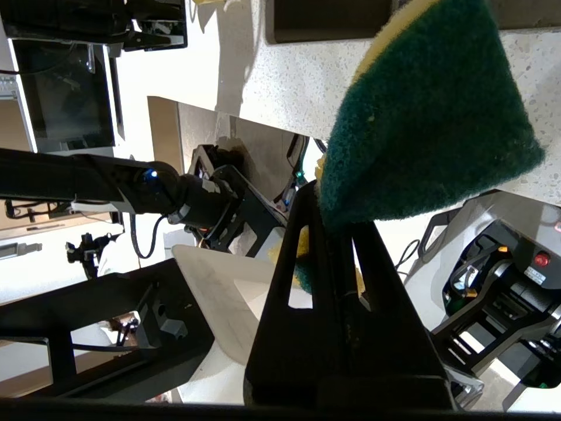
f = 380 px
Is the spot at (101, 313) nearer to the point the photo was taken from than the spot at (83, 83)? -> Yes
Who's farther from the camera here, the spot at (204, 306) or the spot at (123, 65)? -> The spot at (123, 65)
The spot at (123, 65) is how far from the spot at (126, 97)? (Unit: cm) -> 11cm
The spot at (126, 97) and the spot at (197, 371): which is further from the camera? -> The spot at (126, 97)
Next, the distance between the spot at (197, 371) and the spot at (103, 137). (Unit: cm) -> 137cm
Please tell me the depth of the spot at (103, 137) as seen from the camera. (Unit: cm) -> 143cm
